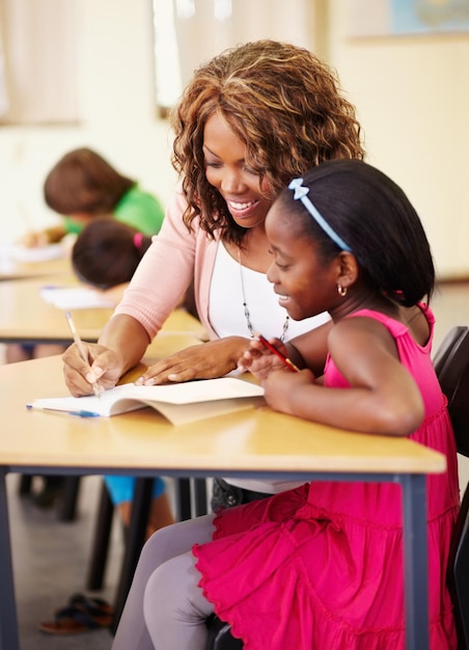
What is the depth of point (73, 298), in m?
2.865
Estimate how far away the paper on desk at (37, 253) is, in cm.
431.0
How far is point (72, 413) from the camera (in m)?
1.754
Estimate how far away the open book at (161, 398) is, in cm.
177.0
